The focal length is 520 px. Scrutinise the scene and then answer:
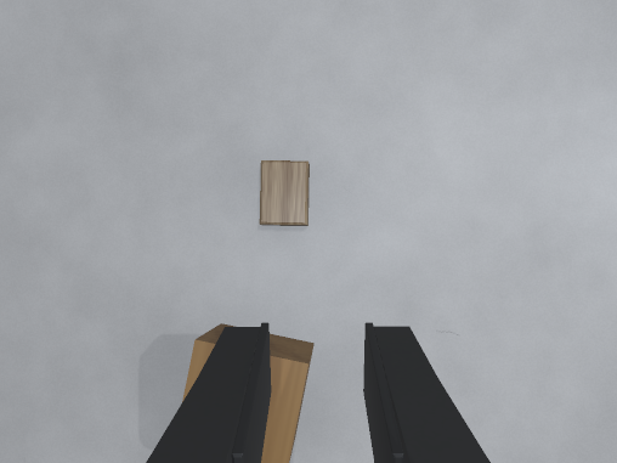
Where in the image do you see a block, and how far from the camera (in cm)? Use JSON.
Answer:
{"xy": [284, 192], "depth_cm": 21.6}

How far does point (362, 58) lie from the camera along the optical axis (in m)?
0.23

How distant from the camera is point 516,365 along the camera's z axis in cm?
21.9

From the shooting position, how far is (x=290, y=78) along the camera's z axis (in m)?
0.23

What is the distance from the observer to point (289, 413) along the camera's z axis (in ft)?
0.60

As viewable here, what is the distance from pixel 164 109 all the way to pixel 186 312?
0.09m

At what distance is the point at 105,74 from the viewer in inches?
9.23

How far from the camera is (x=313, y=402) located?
22.3 cm

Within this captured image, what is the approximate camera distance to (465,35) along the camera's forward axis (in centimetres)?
22.6

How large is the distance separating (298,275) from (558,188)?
11.7 centimetres

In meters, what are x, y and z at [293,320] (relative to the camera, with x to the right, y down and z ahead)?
(-0.007, 0.039, 0.225)

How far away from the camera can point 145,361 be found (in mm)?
228

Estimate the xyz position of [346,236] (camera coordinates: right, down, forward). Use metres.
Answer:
(0.017, 0.002, 0.225)
